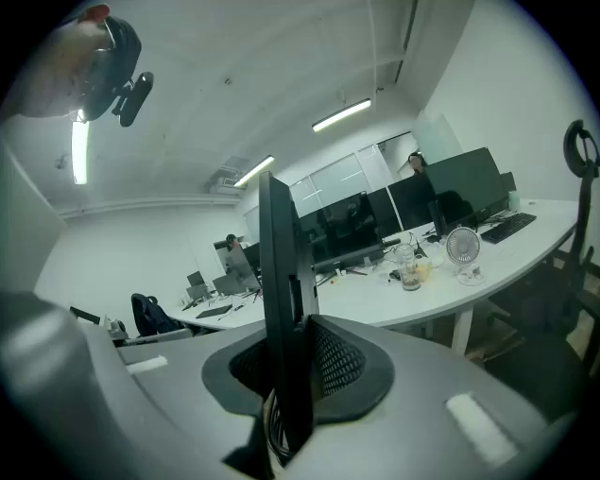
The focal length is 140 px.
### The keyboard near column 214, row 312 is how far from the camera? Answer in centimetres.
112.8 cm

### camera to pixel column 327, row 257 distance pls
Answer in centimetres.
92.6 cm

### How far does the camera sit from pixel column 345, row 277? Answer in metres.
0.877 m

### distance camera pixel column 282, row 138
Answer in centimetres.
331.1 cm

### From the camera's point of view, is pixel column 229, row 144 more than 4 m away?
no

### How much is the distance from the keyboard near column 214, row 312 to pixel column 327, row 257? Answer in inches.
44.9 in

